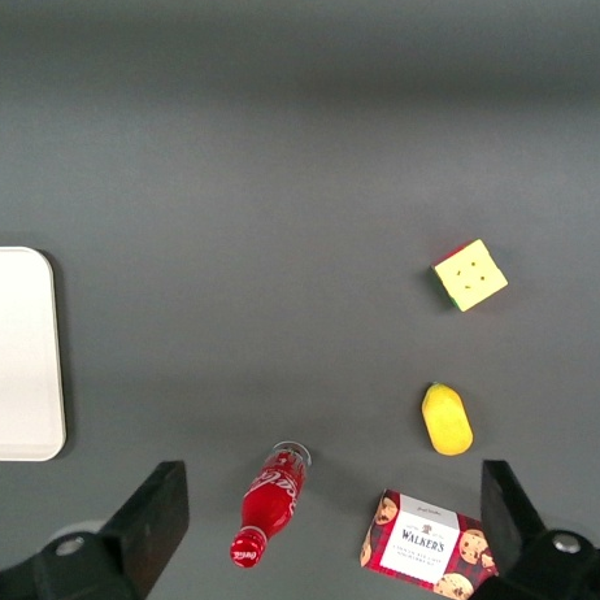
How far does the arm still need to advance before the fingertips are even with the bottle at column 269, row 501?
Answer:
Roughly 31.1 centimetres.
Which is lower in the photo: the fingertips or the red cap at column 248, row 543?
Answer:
The red cap at column 248, row 543.
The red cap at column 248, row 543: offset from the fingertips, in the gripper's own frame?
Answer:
9.0 centimetres to the left, 19.8 centimetres down and 25.9 centimetres forward.
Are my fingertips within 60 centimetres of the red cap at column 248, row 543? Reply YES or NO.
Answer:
YES.
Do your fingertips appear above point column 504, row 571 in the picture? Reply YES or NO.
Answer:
YES.
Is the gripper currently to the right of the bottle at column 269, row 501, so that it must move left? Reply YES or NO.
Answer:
YES.
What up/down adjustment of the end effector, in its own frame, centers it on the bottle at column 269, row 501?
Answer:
18.8 centimetres down.
